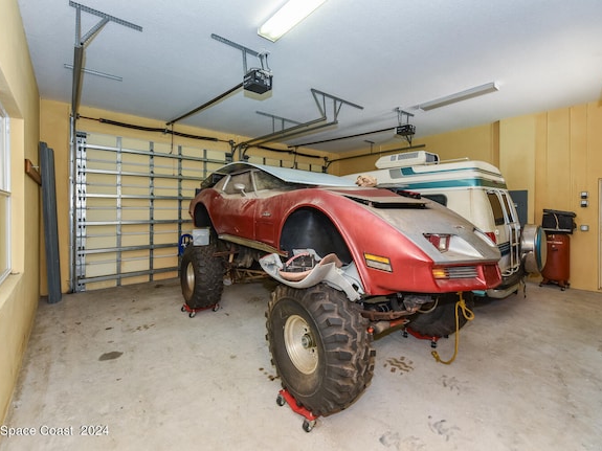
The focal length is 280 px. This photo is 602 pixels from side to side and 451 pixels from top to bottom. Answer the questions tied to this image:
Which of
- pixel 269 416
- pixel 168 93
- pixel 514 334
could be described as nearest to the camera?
pixel 269 416

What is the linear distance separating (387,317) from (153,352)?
263 cm

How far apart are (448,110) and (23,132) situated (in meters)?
7.22

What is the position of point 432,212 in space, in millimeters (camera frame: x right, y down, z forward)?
(1145, -109, 2506)

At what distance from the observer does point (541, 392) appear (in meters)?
2.66

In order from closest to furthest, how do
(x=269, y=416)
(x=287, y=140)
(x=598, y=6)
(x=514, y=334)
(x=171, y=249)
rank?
(x=269, y=416) < (x=598, y=6) < (x=514, y=334) < (x=171, y=249) < (x=287, y=140)

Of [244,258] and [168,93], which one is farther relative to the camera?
[168,93]

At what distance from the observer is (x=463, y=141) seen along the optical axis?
7.79 metres

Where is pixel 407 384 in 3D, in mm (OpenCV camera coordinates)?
(1016, 1522, 2737)

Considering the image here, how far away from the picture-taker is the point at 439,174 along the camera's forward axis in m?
4.83

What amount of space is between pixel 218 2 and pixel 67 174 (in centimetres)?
490

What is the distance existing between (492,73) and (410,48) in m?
1.77

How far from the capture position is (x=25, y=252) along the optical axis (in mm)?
3088

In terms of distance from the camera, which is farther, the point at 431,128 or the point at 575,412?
the point at 431,128

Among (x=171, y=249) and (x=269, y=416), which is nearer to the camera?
(x=269, y=416)

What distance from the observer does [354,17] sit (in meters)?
3.15

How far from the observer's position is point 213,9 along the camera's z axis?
2972 millimetres

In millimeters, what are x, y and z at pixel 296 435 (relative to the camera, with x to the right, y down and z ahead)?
(-34, 1532, 2051)

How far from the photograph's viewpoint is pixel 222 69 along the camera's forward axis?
4264 mm

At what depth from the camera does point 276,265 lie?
8.46 ft

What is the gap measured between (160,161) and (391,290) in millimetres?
6433

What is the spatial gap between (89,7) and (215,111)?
3211 millimetres

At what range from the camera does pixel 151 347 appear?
3264mm
